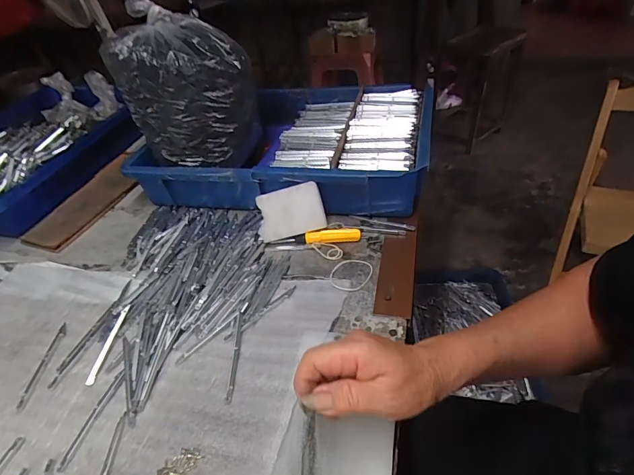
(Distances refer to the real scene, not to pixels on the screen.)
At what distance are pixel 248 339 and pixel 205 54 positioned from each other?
0.351 m

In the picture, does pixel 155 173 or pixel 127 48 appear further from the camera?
pixel 155 173

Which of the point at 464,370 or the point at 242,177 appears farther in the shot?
the point at 242,177

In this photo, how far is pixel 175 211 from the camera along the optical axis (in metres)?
0.558

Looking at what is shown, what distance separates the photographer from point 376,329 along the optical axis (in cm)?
37.4

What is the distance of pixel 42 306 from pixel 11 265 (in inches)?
4.39

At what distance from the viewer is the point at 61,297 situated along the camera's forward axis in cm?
45.1

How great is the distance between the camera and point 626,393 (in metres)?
0.200

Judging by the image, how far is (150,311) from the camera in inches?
16.04

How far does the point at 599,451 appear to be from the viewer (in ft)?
0.685

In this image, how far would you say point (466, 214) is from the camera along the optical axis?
4.409ft

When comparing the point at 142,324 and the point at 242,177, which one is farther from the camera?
the point at 242,177

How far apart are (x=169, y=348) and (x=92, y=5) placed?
158.5 cm

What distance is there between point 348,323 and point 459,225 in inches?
40.97

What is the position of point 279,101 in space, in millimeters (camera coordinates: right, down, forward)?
(-64, -233, 642)

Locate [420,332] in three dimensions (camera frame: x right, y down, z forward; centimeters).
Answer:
(28.4, 26.0, 103.5)

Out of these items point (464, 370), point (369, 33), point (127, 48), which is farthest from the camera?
point (369, 33)

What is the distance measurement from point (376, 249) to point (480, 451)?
0.228m

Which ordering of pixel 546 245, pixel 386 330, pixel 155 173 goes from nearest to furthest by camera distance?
pixel 386 330 → pixel 155 173 → pixel 546 245

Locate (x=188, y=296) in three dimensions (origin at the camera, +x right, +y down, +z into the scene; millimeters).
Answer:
(-140, 64, 409)

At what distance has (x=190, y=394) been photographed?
0.344 meters

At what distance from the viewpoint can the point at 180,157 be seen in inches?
20.42

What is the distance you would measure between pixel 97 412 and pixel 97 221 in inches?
12.55
